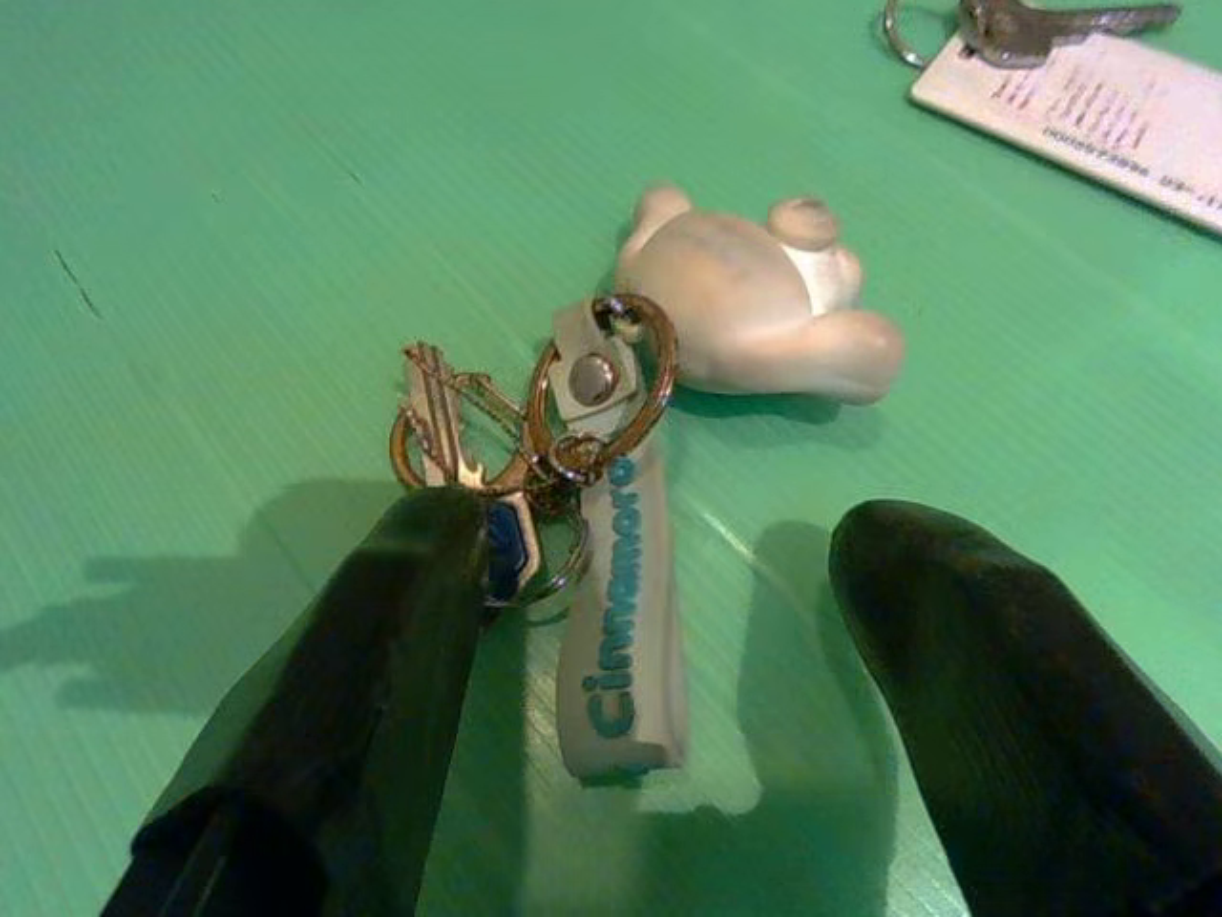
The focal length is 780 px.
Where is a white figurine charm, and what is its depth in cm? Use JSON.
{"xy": [755, 308], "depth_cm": 11.7}
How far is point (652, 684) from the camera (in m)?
0.101
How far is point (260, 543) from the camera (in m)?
0.121
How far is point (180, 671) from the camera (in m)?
0.112
